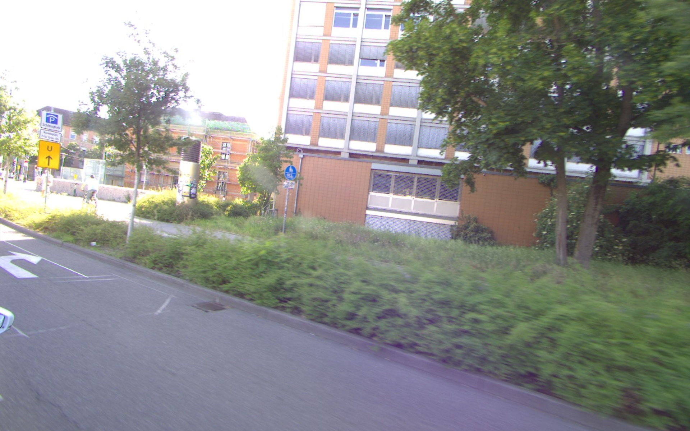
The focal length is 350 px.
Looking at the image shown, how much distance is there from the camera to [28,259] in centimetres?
701

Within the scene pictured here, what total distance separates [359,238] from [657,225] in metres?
16.1

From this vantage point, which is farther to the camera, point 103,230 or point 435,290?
point 103,230

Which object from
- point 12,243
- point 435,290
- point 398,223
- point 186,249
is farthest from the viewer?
point 398,223

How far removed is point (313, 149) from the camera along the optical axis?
118 ft

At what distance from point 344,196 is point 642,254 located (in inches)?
645

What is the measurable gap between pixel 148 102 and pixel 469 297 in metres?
7.64

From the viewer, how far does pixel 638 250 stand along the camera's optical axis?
18.1 m

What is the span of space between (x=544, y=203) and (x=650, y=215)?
5.21 m

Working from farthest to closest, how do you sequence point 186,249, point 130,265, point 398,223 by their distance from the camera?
1. point 398,223
2. point 130,265
3. point 186,249

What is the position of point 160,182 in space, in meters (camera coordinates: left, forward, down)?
(26.69, 50.96, -5.89)

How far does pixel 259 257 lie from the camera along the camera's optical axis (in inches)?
228

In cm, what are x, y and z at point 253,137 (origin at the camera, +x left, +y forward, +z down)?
(1307, 4980, -1191)

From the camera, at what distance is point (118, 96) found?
774cm

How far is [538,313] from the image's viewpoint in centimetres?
403

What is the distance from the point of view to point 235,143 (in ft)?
164

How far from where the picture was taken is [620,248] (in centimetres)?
1737

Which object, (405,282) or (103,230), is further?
(103,230)

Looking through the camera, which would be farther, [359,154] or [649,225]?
[359,154]

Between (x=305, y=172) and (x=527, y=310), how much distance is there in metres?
20.8

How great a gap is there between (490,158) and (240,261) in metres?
8.29

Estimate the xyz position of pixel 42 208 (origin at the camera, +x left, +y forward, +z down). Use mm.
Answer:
(9503, 11078, -498)

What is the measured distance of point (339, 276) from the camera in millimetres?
5240
